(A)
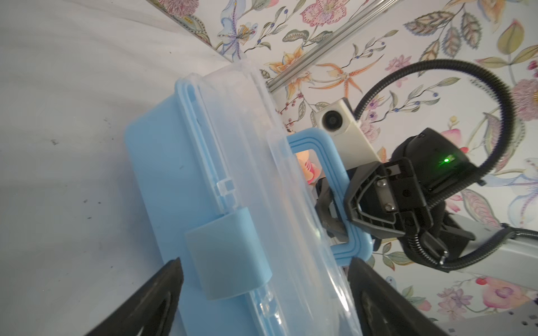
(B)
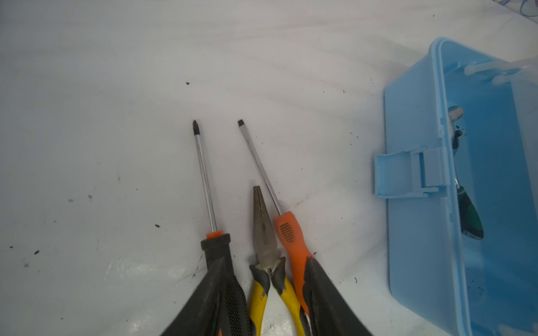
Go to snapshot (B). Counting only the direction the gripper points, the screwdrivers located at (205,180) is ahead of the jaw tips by 3.7 inches.
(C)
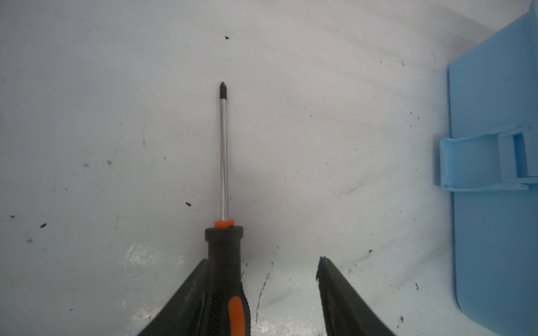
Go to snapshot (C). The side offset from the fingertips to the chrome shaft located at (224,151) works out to 1.2 inches to the left.
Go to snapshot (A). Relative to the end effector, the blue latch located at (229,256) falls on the left.
